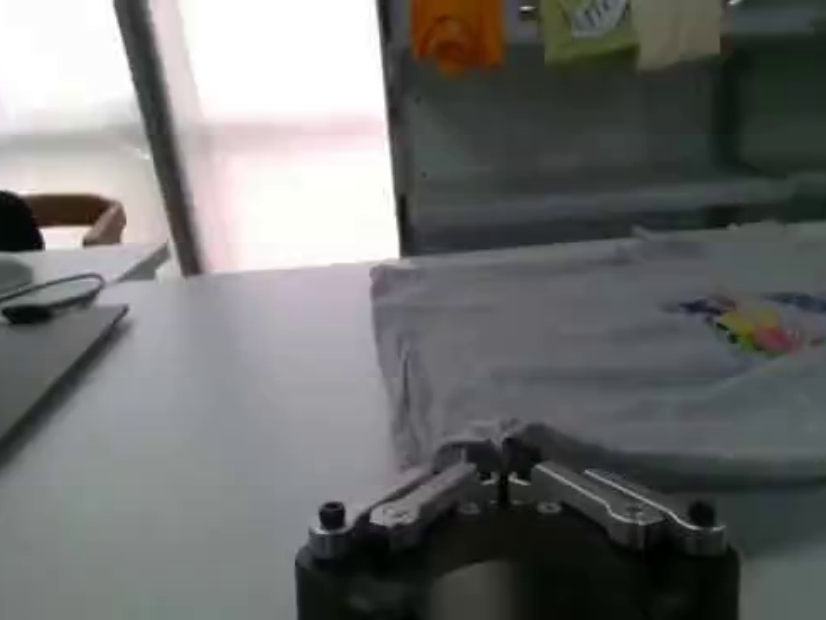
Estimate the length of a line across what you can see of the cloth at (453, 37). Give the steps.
Actual span ≈ 17.8 cm
Opposite edges: (412, 37), (503, 37)
Apparent span = 503 - 412 = 91 px
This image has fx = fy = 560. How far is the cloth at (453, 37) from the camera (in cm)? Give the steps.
Distance = focal length · actual span / apparent span = 560 · 17.8 / 91 = 109.5 cm
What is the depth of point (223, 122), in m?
1.642
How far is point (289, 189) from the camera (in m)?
1.722
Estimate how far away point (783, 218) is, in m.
1.381
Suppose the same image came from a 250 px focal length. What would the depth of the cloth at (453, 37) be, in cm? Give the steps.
Distance = focal length · actual span / apparent span = 250 · 17.8 / 91 = 48.9 cm
